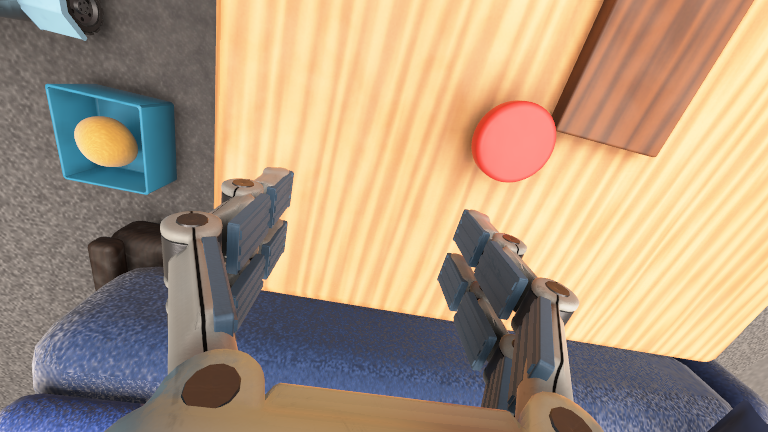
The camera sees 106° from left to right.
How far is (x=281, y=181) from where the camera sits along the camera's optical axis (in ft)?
0.421

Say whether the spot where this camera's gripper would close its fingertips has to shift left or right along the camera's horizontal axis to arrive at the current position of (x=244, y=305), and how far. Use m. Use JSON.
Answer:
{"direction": "left", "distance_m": 0.046}

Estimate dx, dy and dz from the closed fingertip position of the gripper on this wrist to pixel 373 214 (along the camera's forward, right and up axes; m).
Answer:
(0.108, -0.003, 0.014)

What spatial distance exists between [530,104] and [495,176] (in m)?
0.051

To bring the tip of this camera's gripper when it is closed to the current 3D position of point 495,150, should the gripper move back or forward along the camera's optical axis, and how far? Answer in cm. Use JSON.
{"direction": "forward", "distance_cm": 5.3}

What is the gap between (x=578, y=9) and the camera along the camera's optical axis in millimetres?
200

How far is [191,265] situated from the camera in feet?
0.230

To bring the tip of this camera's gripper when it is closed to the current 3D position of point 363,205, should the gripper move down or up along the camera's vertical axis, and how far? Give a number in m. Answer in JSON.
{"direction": "up", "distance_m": 0.022}

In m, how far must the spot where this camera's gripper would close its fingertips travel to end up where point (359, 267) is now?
0.137

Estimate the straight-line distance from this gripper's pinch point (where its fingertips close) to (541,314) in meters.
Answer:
0.083

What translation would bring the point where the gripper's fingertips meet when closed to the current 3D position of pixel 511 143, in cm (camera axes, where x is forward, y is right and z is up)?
(5.1, 9.3, 6.3)

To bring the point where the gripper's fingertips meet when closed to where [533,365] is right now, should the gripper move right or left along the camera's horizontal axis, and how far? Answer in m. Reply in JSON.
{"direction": "right", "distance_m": 0.041}

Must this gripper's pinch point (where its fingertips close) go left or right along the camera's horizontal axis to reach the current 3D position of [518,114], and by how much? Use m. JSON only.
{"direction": "right", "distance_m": 0.094}

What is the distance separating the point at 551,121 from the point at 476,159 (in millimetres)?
53

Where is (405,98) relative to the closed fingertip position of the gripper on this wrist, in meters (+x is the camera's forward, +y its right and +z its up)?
(0.070, 0.022, 0.101)

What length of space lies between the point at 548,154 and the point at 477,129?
0.053m

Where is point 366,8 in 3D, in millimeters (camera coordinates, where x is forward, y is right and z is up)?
(194, -12, 138)

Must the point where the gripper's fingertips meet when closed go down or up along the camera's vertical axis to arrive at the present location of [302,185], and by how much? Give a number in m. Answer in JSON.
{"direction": "up", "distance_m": 0.038}

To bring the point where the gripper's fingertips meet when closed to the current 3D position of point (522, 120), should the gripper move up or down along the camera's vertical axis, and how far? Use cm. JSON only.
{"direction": "up", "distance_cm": 7.7}

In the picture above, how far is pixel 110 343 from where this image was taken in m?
0.599
